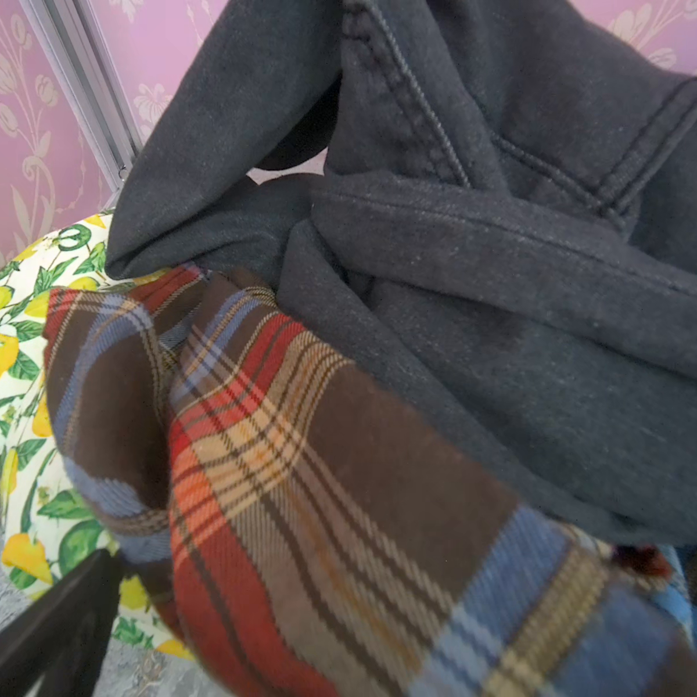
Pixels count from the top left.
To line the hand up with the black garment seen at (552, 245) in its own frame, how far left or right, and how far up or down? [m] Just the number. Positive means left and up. [-0.066, 0.063]
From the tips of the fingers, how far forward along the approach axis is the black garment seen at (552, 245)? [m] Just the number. 0.042
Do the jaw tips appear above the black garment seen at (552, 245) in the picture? no
